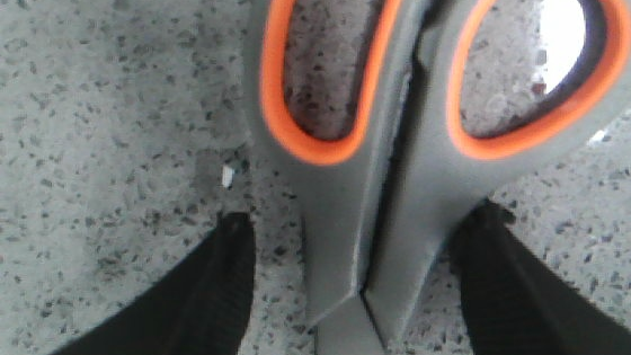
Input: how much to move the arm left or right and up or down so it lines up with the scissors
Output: Right 0.002 m and down 0.005 m.
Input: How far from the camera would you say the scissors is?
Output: About 0.122 m.
